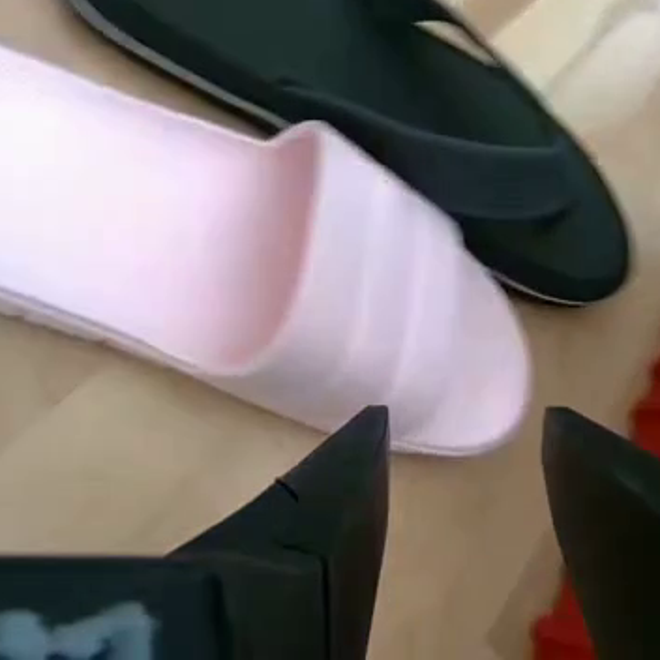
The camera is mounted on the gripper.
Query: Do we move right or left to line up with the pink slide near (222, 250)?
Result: left
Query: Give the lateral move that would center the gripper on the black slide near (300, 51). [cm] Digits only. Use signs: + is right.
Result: -5.5
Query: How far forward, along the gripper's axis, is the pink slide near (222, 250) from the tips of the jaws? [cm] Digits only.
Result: 12.0
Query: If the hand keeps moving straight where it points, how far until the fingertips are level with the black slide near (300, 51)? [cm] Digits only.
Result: 18.2
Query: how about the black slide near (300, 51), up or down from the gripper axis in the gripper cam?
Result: up
